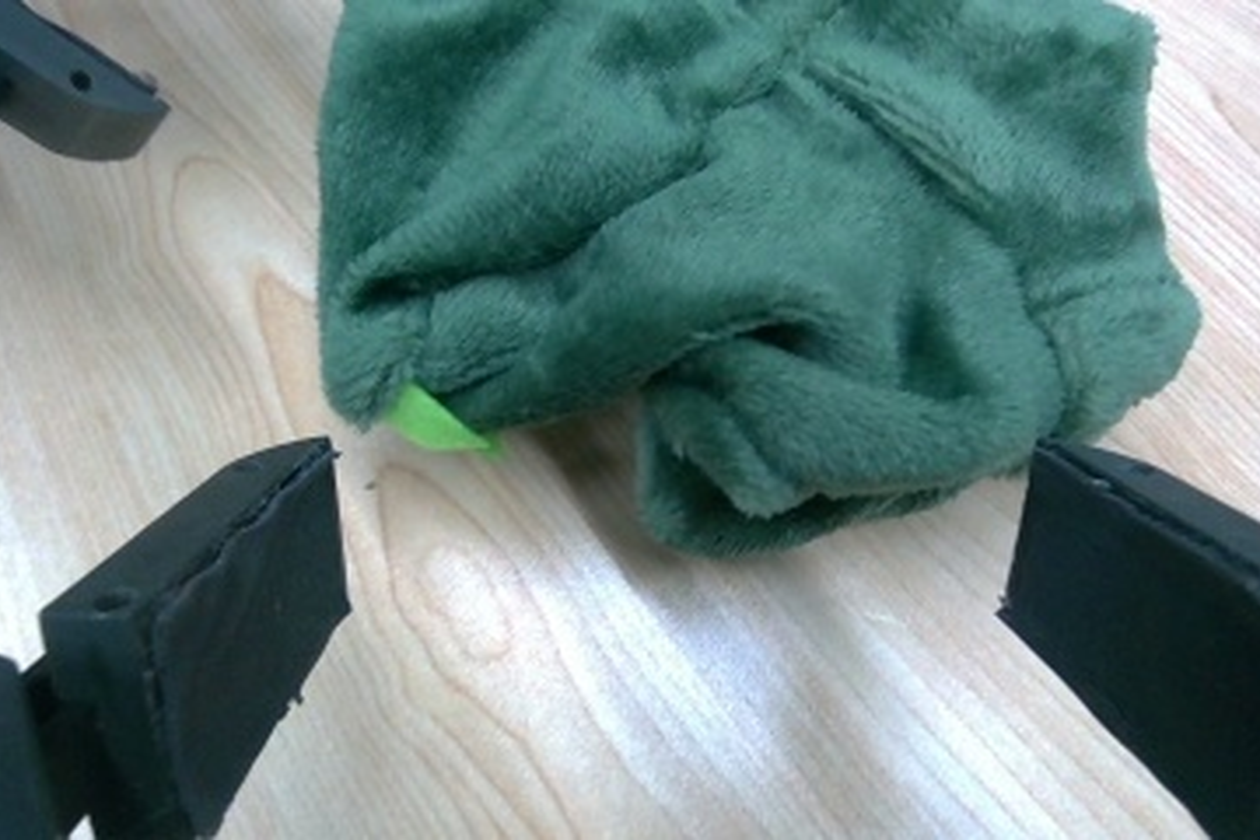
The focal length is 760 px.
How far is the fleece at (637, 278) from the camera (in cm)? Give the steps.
Actual size ≈ 14.0 cm
Endpoints: (320, 278), (1177, 278)
Apparent size = 1177 - 320 = 857 px
Depth = focal length * actual size / apparent size = 760 * 14.0 / 857 = 12.4 cm
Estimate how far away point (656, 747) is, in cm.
13.1
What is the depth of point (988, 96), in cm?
12.3
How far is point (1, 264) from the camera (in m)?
0.172
